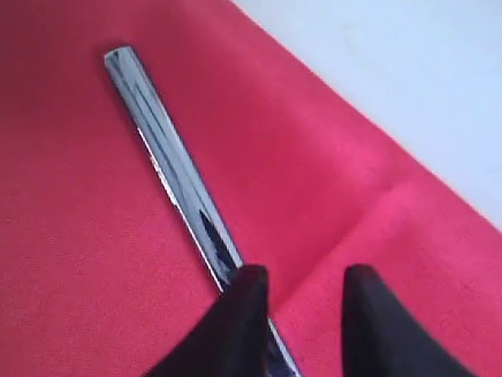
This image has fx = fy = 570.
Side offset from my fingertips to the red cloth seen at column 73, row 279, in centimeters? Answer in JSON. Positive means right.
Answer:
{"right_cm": -6.5}
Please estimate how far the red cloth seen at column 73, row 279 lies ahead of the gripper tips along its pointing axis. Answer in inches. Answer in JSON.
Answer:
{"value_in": 1.4}
